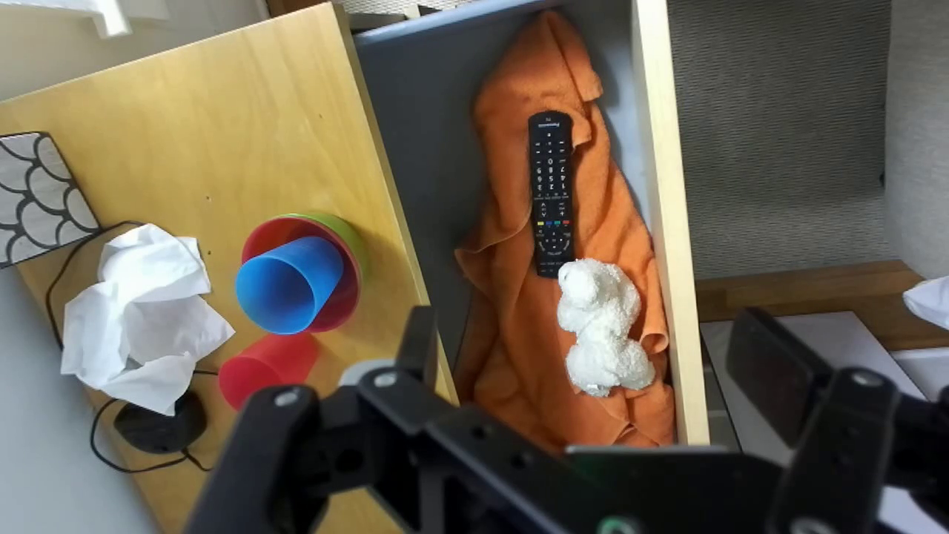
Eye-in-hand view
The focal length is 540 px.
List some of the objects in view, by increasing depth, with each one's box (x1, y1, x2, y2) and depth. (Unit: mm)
- blue plastic cup: [235, 237, 343, 335]; 517 mm
- red plastic cup: [218, 332, 318, 410]; 528 mm
- patterned tissue box: [0, 132, 100, 268]; 545 mm
- crumpled white tissue: [61, 224, 234, 415]; 581 mm
- white plush toy: [558, 259, 655, 397]; 657 mm
- black remote control: [528, 111, 575, 278]; 659 mm
- orange towel: [456, 12, 674, 450]; 781 mm

